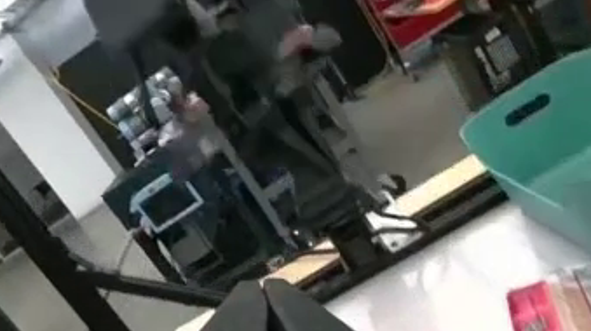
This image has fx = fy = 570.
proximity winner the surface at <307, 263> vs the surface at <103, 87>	The surface at <307, 263>
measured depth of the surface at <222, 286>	2.87 meters
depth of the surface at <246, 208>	2.91 meters
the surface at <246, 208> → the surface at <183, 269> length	0.48 meters
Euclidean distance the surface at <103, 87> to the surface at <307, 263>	4.26 meters
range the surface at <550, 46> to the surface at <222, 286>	1.96 meters
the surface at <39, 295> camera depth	4.61 meters
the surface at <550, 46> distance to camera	2.94 meters
